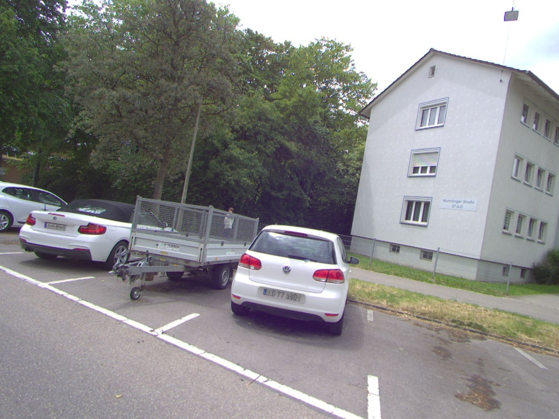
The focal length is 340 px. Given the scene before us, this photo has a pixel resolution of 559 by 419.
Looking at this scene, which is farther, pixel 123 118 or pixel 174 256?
pixel 123 118

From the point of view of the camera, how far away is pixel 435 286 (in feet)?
38.2

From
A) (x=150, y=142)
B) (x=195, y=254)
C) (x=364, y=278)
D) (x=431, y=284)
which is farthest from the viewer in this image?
(x=150, y=142)

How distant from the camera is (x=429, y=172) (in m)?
18.5

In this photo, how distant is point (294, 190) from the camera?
71.1ft

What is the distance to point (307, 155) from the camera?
21.4 m

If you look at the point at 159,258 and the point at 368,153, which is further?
the point at 368,153

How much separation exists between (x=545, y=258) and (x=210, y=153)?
19.4 m

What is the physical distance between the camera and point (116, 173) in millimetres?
23852

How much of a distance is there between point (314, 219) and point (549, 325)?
60.8 feet

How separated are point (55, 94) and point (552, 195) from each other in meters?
28.4

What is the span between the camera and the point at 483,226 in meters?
15.2

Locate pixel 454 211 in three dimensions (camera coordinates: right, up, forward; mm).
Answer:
(8696, -74, 16633)

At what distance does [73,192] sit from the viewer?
92.1ft

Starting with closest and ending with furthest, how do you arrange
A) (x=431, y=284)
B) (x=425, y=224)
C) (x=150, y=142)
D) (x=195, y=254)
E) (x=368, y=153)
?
1. (x=195, y=254)
2. (x=431, y=284)
3. (x=150, y=142)
4. (x=425, y=224)
5. (x=368, y=153)

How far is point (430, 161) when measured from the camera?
18.4 m

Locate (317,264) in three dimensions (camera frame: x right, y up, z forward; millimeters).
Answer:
(522, -732, 4711)

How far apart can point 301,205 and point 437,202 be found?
343 inches

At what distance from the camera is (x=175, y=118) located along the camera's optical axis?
490 inches

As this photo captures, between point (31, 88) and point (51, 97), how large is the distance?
1251 millimetres

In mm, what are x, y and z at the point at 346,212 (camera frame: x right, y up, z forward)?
(4950, -183, 25279)

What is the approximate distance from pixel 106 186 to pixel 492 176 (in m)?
24.4

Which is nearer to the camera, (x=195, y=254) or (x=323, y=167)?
(x=195, y=254)
